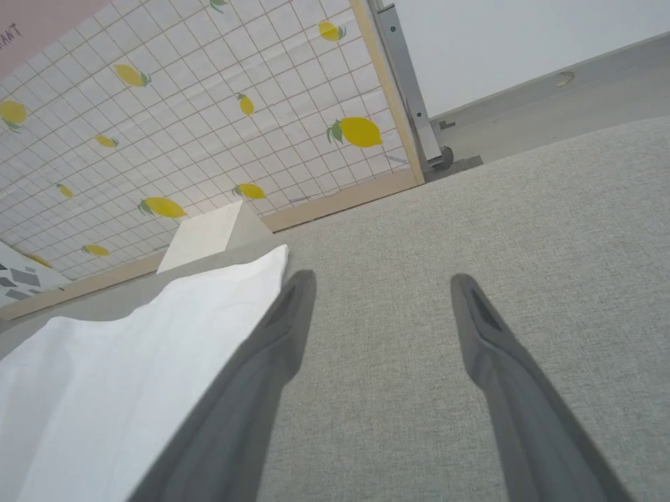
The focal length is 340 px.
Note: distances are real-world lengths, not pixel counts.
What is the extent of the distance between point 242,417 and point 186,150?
3.001 ft

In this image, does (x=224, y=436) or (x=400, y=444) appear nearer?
(x=224, y=436)

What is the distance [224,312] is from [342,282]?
114 mm

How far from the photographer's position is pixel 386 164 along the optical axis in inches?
33.61

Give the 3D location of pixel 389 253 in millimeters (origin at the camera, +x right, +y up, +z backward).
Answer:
(47, -2, -290)

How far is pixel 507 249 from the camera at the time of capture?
239 millimetres

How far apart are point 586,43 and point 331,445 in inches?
42.00

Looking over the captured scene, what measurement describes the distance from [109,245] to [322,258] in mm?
1093

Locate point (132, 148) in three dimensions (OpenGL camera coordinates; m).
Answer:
(-0.491, 0.251, -0.879)

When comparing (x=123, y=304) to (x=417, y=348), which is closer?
(x=417, y=348)

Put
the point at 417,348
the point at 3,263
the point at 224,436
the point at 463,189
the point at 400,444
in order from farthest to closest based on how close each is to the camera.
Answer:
the point at 3,263 > the point at 463,189 > the point at 417,348 > the point at 400,444 > the point at 224,436

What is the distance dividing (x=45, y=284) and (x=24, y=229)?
1.029 feet

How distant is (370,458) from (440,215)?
19.7cm

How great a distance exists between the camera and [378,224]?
32.8 centimetres

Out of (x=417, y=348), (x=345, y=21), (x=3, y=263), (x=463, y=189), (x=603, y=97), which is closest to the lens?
(x=417, y=348)

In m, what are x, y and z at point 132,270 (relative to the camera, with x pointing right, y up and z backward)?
(-0.693, -0.066, -1.251)

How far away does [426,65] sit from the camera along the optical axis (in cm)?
85.4

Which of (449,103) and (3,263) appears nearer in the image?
(449,103)

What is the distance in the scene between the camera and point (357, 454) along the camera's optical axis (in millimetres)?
193

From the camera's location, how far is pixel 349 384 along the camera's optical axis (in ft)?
0.736

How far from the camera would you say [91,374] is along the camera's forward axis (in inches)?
14.16

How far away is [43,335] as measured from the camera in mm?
385

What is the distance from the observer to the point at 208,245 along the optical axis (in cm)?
89.7
